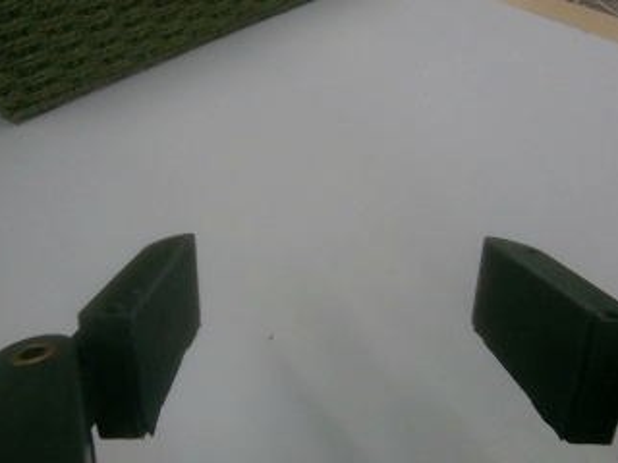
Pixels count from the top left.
camera range to the spot at pixel x=261, y=296 ... 21 centimeters
range to the basket at x=82, y=49 ... 30 centimeters
depth reading for the spot at pixel x=514, y=147 ... 27 centimeters
farther one between the spot at pixel x=250, y=49 and the spot at pixel x=524, y=136 ... The spot at pixel x=250, y=49
the spot at pixel x=176, y=62 depth (from camera) ... 35 centimeters
line length the spot at pixel x=514, y=147 to the basket at x=82, y=49 ... 31 centimeters
the spot at pixel x=298, y=166 distance to camera ... 27 centimeters
the spot at pixel x=43, y=244 depth value ... 23 centimeters
